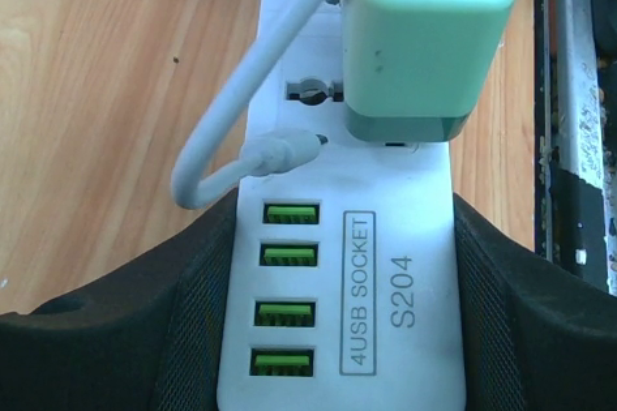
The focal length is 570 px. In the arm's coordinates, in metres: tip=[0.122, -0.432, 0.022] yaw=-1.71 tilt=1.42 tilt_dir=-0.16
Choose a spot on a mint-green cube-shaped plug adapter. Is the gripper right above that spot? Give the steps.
Mint-green cube-shaped plug adapter: pixel (428, 34)
Where the gripper would land: (349, 201)
Gap right in the picture: about 0.006 m
Gap up in the picture: about 0.001 m
Picture right, in the arm's axes = (cos(yaw), sin(yaw)) = (cos(-1.71), sin(-1.71)) = (-0.139, -0.990)
Picture up, in the arm's axes = (-sin(yaw), cos(yaw)) = (0.990, -0.139)
Move = gap right * picture right + gap up * picture up = 0.006 * (-0.139, -0.990) + 0.001 * (0.990, -0.139) = (0.000, -0.006) m
New position = tip + move = (0.122, -0.432) + (0.000, -0.006) = (0.122, -0.438) m
Length of the move = sqrt(0.000^2 + (-0.006)^2) = 0.006 m
Lined up (within 0.02 m)? 0.006 < 0.02, so yes
